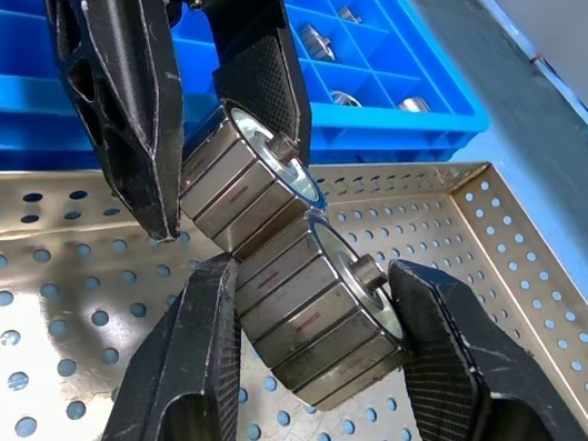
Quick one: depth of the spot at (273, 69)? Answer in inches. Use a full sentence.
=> The distance from the camera to the spot at (273, 69) is 5.0in.
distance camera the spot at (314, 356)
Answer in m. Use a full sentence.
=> Relative to the camera, the spot at (314, 356) sits at a depth of 0.086m.
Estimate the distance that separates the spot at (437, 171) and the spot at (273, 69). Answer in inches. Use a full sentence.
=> The spot at (437, 171) and the spot at (273, 69) are 7.7in apart.
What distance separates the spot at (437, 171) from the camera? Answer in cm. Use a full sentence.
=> The distance from the camera to the spot at (437, 171) is 29.3cm.
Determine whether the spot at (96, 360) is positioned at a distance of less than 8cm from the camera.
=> no
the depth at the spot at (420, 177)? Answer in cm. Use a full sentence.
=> The spot at (420, 177) lies at roughly 28.7cm from the camera.
